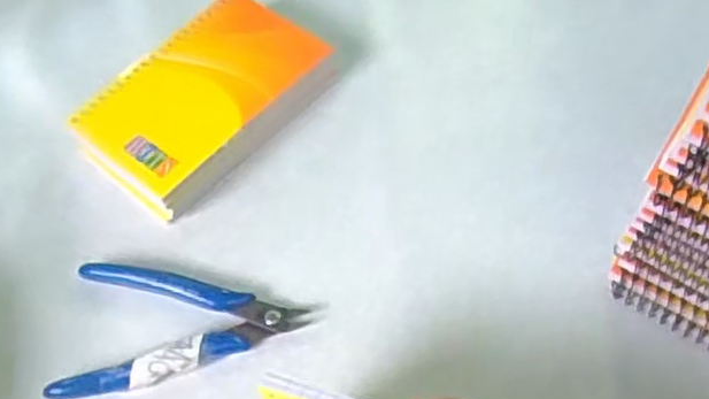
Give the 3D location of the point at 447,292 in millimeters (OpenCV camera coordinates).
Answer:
(49, 48, 394)

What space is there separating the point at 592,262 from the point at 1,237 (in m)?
0.31

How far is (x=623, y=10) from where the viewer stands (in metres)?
0.48

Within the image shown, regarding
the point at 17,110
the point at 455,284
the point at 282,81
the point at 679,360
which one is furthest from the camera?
the point at 17,110

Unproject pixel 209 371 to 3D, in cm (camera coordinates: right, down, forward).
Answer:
(-7.1, 8.5, 38.1)

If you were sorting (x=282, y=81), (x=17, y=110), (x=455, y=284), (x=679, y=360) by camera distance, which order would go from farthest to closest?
(x=17, y=110) → (x=282, y=81) → (x=455, y=284) → (x=679, y=360)

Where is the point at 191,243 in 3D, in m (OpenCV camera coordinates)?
(-0.087, 0.024, 0.419)

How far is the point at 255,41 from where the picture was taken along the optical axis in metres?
0.45

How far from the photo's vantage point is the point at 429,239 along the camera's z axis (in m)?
0.41

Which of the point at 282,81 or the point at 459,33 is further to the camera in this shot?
the point at 459,33

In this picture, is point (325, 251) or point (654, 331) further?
point (325, 251)

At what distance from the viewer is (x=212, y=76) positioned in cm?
44.0

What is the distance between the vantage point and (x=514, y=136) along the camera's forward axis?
0.45 meters

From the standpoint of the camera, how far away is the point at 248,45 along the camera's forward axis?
0.45m

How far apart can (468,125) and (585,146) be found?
69 mm

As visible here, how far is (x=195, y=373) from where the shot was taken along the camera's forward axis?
380 mm

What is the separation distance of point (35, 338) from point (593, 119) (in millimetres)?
325

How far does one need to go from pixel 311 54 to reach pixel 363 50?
5.1 centimetres

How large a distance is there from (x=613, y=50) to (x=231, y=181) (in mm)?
244

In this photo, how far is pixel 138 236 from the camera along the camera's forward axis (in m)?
0.42

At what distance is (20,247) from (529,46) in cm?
31.7

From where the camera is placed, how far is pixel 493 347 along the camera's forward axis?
379mm
